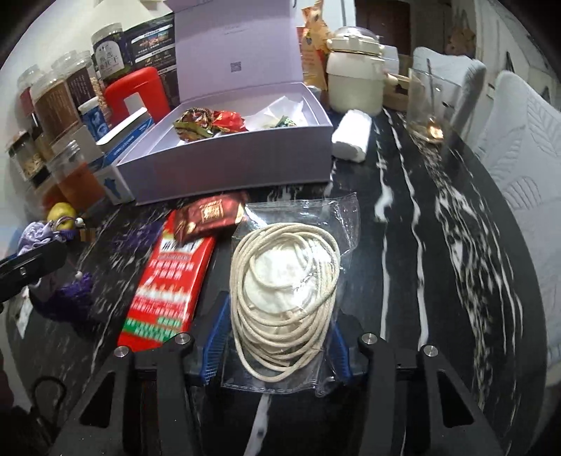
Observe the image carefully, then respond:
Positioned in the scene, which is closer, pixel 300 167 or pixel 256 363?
pixel 256 363

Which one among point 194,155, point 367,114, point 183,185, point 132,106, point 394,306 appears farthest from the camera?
point 367,114

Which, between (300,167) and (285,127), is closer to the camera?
(285,127)

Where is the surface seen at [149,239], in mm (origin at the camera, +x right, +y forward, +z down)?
(-119, 179, 0)

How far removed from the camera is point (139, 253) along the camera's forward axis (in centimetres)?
17.0

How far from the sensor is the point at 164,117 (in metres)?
0.261

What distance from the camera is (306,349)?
8.6 cm

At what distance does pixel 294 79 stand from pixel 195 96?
0.573 feet

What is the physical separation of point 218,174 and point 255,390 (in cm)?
17.7

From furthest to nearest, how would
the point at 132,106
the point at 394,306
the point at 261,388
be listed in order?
the point at 132,106, the point at 394,306, the point at 261,388

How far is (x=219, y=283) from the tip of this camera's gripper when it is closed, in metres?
0.043

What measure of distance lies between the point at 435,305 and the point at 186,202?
0.769 ft

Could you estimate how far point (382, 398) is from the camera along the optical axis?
44 mm

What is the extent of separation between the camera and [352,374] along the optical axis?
60 mm

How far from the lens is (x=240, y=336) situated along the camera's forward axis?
0.096 m

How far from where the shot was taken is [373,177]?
0.654 feet

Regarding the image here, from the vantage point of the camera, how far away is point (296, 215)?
0.123 m

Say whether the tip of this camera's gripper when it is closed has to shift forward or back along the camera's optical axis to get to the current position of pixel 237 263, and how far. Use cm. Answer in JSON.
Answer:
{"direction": "back", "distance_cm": 1.8}

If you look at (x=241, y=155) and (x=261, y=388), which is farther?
(x=241, y=155)

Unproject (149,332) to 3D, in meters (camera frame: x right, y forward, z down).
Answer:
(-0.082, 0.113, 0.060)

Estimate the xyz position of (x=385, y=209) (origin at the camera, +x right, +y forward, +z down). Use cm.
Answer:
(9.5, 17.0, -2.6)

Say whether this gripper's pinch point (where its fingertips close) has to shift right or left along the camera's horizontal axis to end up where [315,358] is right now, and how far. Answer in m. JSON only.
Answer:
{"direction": "right", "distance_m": 0.017}

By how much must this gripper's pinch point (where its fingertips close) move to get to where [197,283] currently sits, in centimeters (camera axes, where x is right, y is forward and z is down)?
(-5.4, 0.7, -0.7)

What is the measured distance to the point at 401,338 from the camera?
4.10 inches

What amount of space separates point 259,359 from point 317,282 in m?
0.046

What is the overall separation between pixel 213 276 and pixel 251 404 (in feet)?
0.296

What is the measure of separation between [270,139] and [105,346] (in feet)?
0.714
